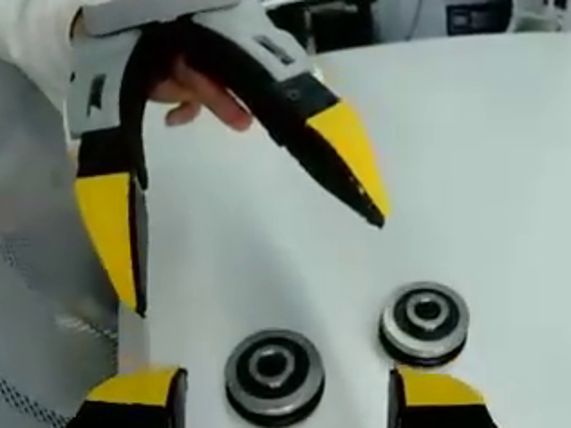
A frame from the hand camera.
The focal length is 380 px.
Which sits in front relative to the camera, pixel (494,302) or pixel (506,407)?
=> pixel (506,407)
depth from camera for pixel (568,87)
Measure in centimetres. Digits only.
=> 40.8
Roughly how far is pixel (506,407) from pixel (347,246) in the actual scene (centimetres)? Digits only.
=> 13.3
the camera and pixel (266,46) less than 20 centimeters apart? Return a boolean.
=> true
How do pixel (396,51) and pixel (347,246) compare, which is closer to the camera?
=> pixel (347,246)
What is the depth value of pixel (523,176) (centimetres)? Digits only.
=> 26.2
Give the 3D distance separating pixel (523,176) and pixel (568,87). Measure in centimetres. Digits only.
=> 29.3
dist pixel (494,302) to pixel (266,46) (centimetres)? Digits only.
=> 17.3
